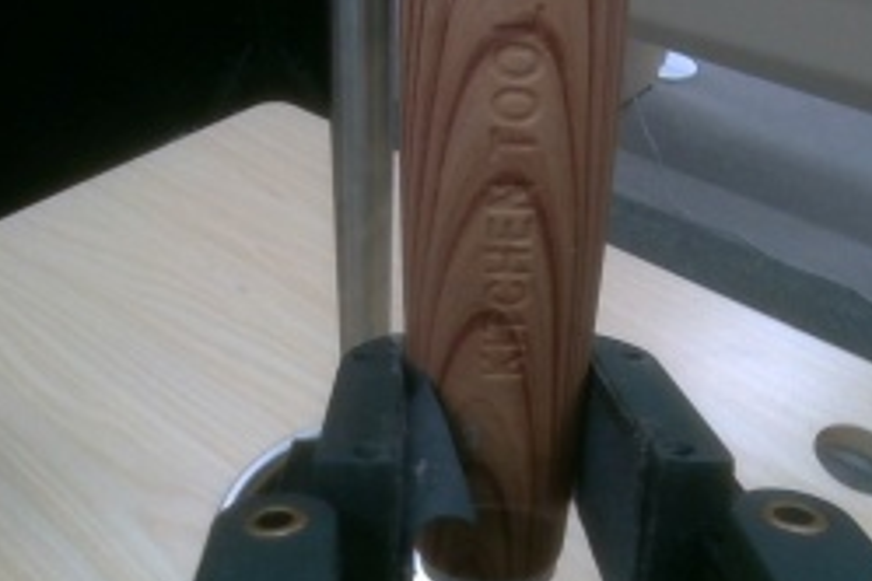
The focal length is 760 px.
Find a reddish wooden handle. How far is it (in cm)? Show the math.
Location: (516, 190)
Edge pixels: (404, 260), (600, 260)
Size in pixels = 600 - 404 = 196 px
True size ≈ 2.3 cm
Depth = focal length · true size / size in pixels = 760 · 2.3 / 196 = 8.9 cm
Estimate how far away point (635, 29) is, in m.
1.594
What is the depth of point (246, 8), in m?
1.478
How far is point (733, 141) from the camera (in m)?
1.982
